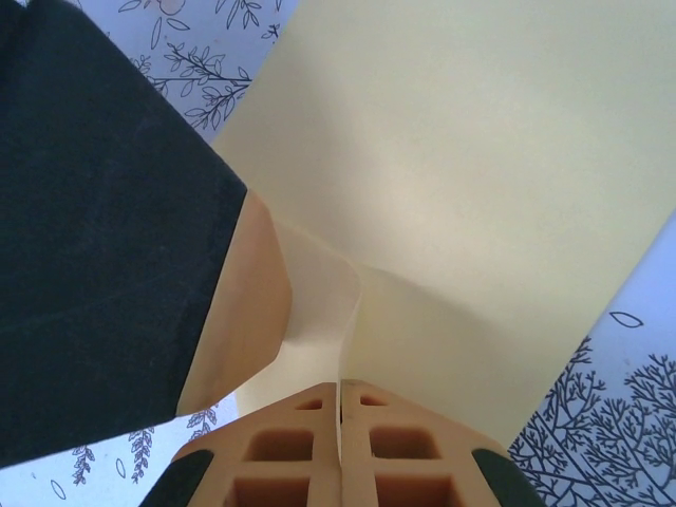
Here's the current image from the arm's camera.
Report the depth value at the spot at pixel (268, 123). around 108 millimetres
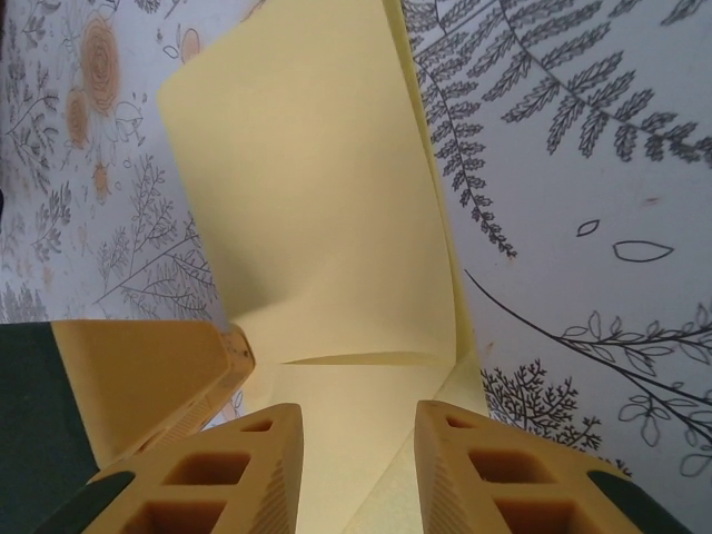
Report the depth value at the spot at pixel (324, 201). around 122 millimetres
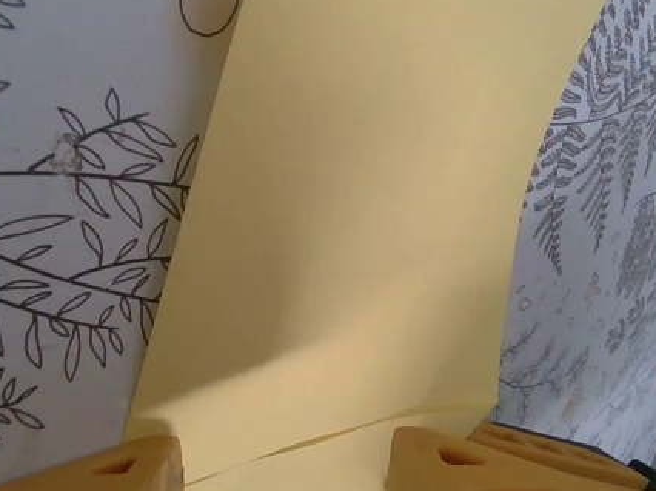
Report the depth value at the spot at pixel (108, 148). around 67 millimetres
